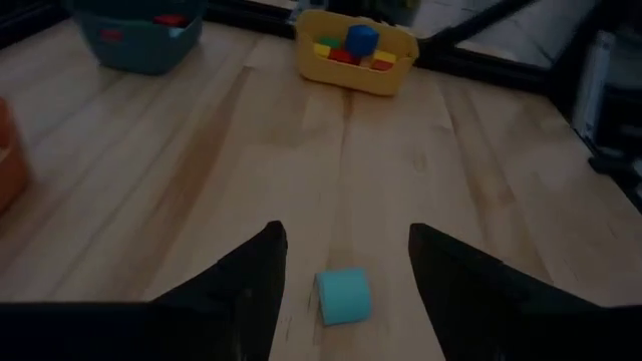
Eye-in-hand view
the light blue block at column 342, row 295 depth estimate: 204 mm
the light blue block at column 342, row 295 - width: 33 mm
